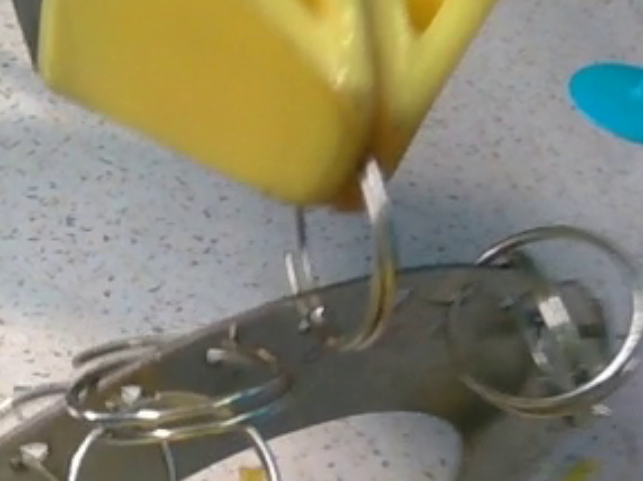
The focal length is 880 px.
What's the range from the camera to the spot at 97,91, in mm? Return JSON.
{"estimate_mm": 90}
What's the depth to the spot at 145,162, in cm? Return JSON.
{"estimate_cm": 38.7}
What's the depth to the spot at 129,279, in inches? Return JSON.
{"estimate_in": 13.1}
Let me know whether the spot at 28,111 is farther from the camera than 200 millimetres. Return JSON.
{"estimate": true}
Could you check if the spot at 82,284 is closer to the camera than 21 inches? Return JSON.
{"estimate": true}
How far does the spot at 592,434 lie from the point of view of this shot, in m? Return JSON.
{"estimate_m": 0.314}
